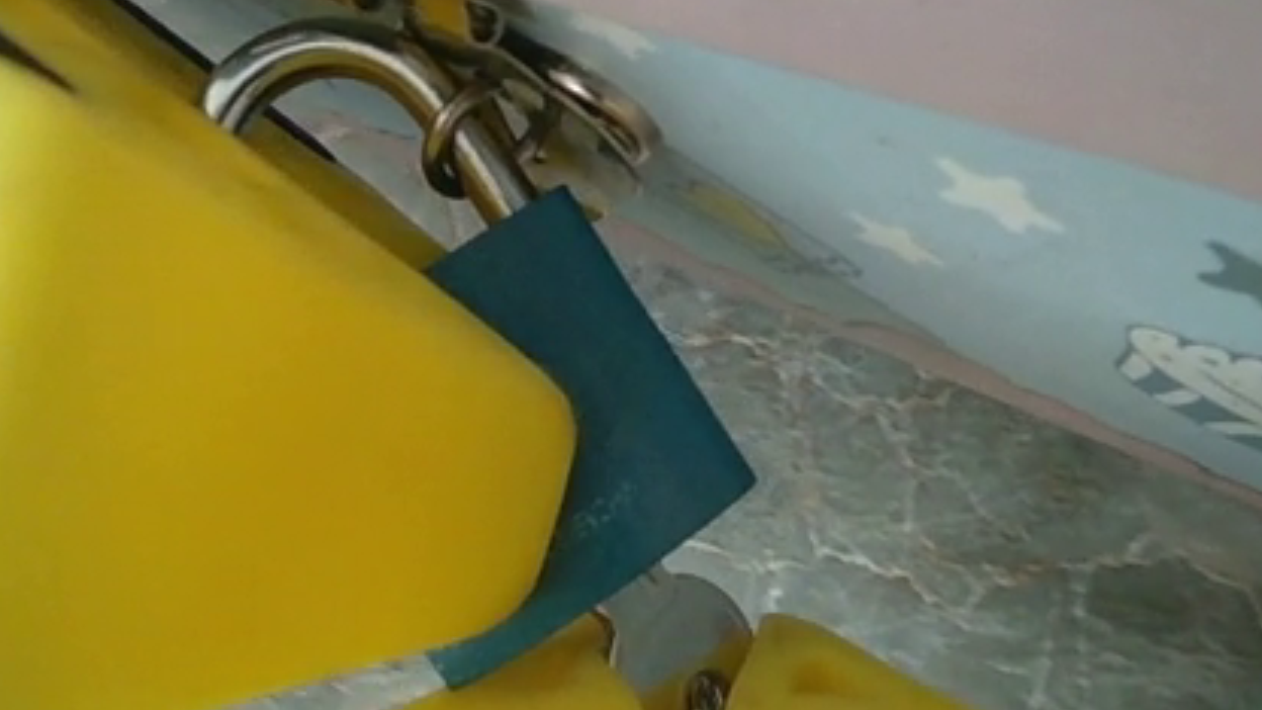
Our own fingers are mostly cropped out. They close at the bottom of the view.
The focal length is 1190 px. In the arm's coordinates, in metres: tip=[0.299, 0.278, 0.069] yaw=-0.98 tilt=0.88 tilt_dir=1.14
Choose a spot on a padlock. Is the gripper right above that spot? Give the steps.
Padlock: pixel (617, 405)
Going straight down, the gripper lands at: (711, 685)
Error right in the image ≈ 0.007 m (measured in the arm's xy plane; from this camera angle, the point appears left of the landing spot)
Error up in the image ≈ 0.019 m
Image right, in the arm's axes = (cos(yaw), sin(yaw)) = (cos(-0.98), sin(-0.98)) = (0.557, -0.830)
Image up, in the arm's axes = (-sin(yaw), cos(yaw)) = (0.830, 0.557)
Move = error right · image right + error up · image up = 0.007 · (0.557, -0.830) + 0.019 · (0.830, 0.557) = (0.020, 0.005) m
New position = tip + move = (0.299, 0.278) + (0.020, 0.005) = (0.319, 0.283) m
Distance to move = √(0.020² + 0.005²) = 0.021 m
Lined up (within 0.02 m)? 0.021 ≥ 0.02, so no
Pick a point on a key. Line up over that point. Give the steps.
Key: pixel (681, 638)
Going straight down, the gripper lands at: (711, 685)
Error right in the image ≈ 0.003 m
Error up in the image ≈ 0.004 m
Image right, in the arm's axes = (cos(yaw), sin(yaw)) = (cos(-0.98), sin(-0.98)) = (0.557, -0.830)
Image up, in the arm's axes = (-sin(yaw), cos(yaw)) = (0.830, 0.557)
Move = error right · image right + error up · image up = 0.003 · (0.557, -0.830) + 0.004 · (0.830, 0.557) = (0.005, 0.000) m
New position = tip + move = (0.299, 0.278) + (0.005, 0.000) = (0.304, 0.278) m
Distance to move = √(0.005² + 0.000²) = 0.005 m
Lined up already (within 0.02 m)? 0.005 < 0.02, so yes
